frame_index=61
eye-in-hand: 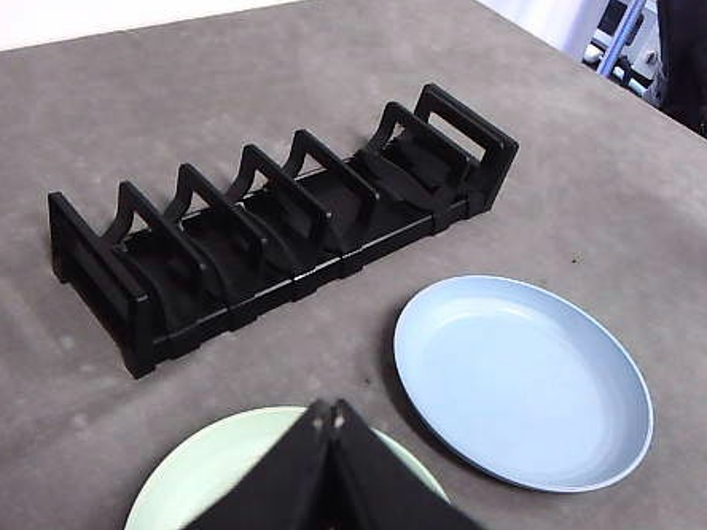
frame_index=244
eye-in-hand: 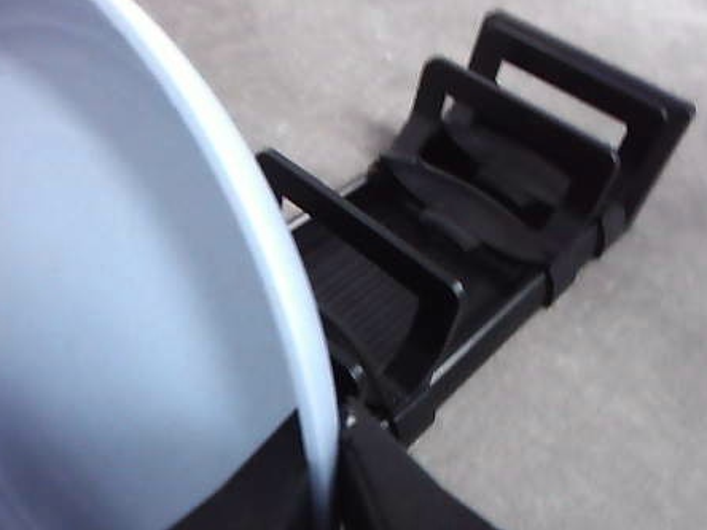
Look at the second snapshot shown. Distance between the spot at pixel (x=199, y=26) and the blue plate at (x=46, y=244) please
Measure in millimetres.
About 369 mm apart.
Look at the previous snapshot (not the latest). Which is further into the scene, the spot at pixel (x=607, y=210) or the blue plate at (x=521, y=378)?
It's the spot at pixel (x=607, y=210).
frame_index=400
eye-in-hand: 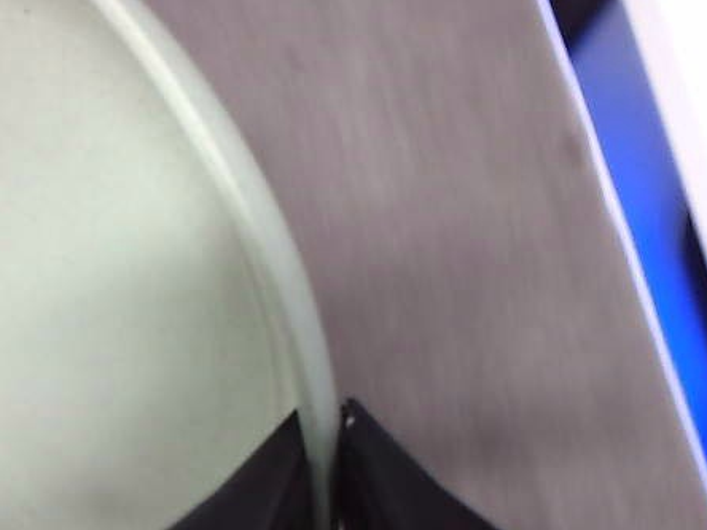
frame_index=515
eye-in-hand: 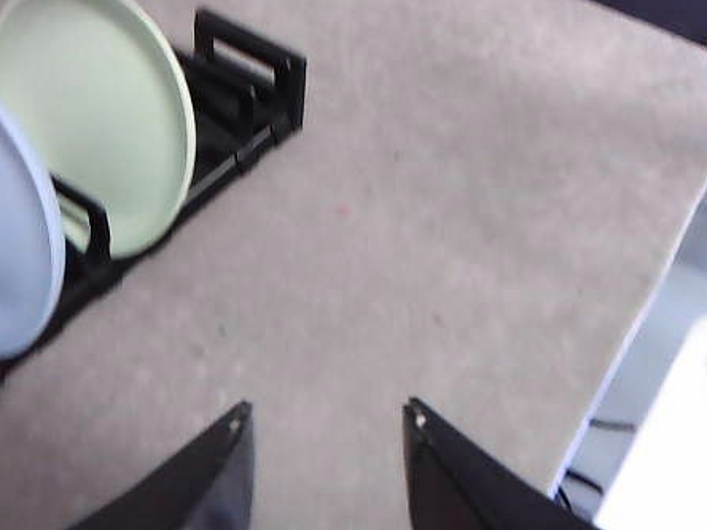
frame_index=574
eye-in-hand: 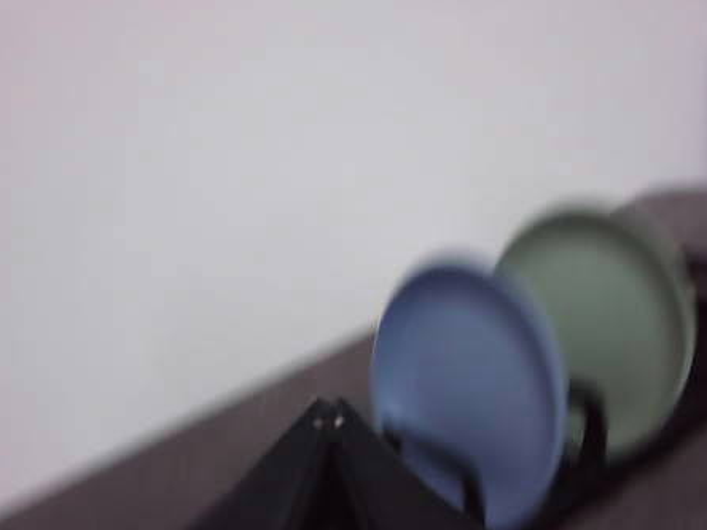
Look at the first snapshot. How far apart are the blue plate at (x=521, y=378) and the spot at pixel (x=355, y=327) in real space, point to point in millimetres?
I get 135 mm.
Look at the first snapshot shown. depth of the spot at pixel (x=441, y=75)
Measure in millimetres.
That's 914 mm.
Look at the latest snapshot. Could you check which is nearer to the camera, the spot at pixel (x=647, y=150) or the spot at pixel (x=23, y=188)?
The spot at pixel (x=23, y=188), it seems.
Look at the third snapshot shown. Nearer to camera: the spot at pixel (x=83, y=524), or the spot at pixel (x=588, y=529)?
The spot at pixel (x=83, y=524) is closest.
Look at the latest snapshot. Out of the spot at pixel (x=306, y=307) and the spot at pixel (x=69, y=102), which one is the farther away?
The spot at pixel (x=306, y=307) sits farther back.
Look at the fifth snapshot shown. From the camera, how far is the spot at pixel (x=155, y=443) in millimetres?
Approximately 779 mm.
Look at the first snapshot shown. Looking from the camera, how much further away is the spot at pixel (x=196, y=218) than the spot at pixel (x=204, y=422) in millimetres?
It's 95 mm farther away.
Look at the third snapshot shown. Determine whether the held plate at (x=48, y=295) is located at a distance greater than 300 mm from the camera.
no
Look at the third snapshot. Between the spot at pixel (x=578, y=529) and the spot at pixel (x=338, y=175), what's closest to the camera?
The spot at pixel (x=578, y=529) sits closer.
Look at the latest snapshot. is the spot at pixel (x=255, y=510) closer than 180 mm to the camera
yes
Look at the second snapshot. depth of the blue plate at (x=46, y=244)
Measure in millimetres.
Maybe 169 mm.
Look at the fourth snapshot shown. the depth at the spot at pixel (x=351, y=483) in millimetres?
Depth: 469 mm.
